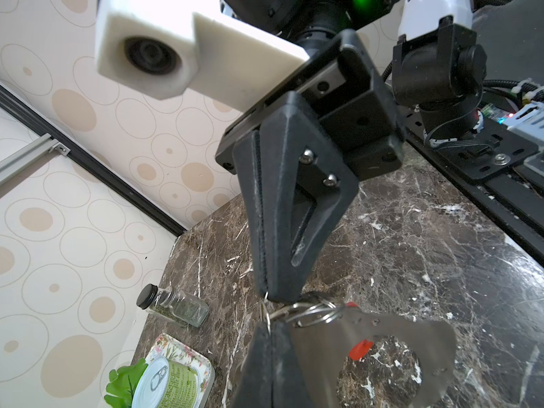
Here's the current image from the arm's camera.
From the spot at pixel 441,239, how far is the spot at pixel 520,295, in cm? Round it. 8 centimeters
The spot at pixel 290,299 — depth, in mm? 101 millimeters
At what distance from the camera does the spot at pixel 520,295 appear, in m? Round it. 0.21 meters
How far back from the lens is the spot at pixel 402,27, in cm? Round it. 28 centimeters
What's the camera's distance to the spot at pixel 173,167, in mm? 720 millimeters
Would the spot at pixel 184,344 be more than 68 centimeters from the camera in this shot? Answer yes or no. No
